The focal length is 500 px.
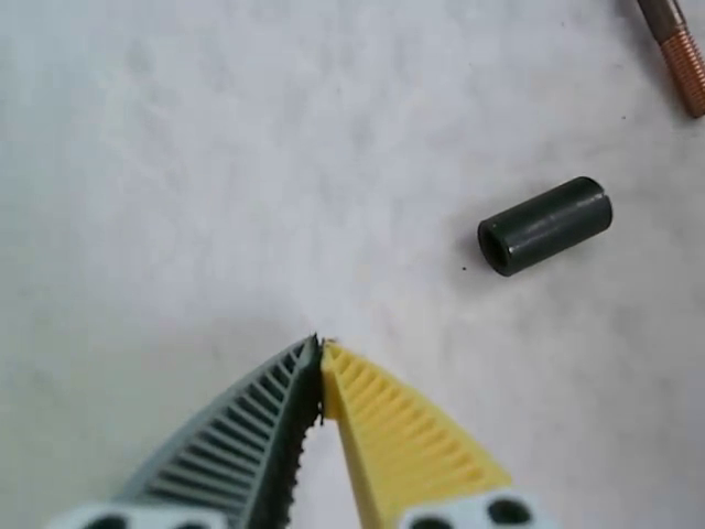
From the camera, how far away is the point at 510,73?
16.7 cm

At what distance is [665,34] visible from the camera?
16.2cm

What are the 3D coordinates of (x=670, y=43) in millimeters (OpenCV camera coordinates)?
(103, -73, 161)

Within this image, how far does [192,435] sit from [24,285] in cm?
9.1

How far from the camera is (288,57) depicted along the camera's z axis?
0.543ft

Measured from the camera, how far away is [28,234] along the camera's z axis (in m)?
0.151

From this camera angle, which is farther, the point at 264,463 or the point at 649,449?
the point at 649,449

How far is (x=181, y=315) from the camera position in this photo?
14.8 centimetres

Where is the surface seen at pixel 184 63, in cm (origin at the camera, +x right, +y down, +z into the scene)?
(-5.6, -6.7, 16.4)

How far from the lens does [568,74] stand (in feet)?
0.547

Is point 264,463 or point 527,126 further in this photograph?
point 527,126

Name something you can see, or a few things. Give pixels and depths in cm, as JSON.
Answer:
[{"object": "sleeve", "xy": [546, 227], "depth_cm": 14.5}]

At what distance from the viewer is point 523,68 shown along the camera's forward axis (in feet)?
0.548

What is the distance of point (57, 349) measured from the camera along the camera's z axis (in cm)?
14.6

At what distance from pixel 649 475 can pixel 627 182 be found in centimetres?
8.9

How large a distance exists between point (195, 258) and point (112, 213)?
2.9 centimetres

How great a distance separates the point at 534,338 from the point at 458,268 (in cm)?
3.1
